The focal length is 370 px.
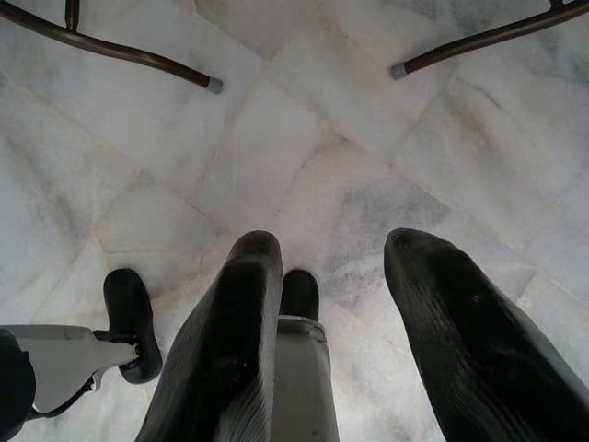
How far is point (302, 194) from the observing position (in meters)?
0.67

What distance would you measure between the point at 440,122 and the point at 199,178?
0.45m

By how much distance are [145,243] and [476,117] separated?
0.64m

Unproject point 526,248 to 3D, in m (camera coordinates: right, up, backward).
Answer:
(0.404, -0.051, -0.648)

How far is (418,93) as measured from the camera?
67.1 centimetres

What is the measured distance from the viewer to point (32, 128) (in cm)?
70.9

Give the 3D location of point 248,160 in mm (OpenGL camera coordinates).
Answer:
(-86, 105, -675)

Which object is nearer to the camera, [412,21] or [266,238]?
[266,238]

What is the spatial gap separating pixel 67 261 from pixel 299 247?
429 mm

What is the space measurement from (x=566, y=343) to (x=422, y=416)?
0.28m

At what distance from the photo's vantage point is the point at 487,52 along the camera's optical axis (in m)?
0.67

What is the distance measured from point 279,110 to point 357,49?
18.3 centimetres

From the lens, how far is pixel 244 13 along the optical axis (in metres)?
0.69

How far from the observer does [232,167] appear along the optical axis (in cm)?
67.6

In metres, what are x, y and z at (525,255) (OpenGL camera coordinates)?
(0.402, -0.064, -0.648)

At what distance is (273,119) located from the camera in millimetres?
678

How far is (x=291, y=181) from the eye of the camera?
668 millimetres

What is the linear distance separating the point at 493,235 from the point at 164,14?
0.73 m

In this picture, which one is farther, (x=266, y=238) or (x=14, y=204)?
(x=14, y=204)

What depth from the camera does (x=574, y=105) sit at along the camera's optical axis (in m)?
0.66
